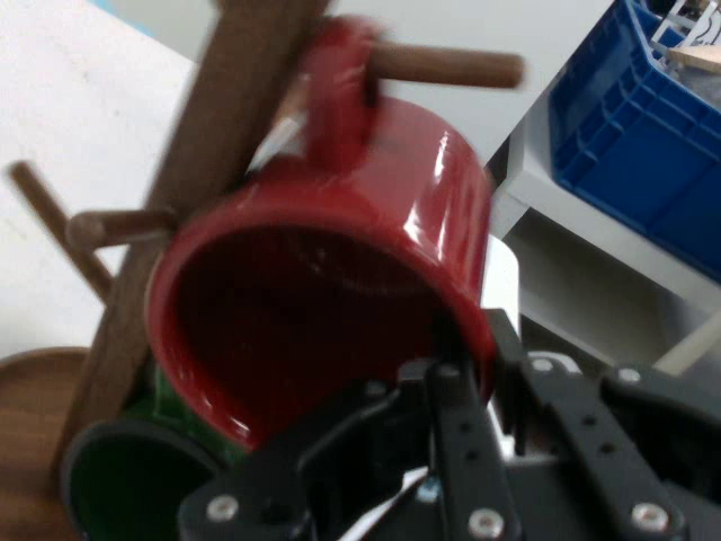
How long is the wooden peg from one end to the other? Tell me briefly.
Maybe 3.7 centimetres.
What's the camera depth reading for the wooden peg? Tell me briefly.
I'd say 16.3 centimetres.
